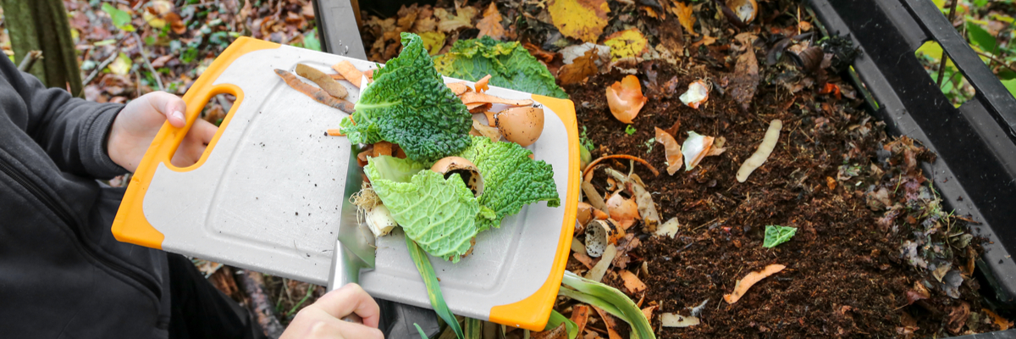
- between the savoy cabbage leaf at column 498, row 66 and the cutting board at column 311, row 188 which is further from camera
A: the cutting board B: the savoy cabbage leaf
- B: the savoy cabbage leaf
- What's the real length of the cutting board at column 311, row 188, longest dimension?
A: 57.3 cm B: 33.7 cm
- B: 33.7 cm
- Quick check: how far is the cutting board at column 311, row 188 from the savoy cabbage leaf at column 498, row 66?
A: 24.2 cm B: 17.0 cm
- A: 24.2 cm
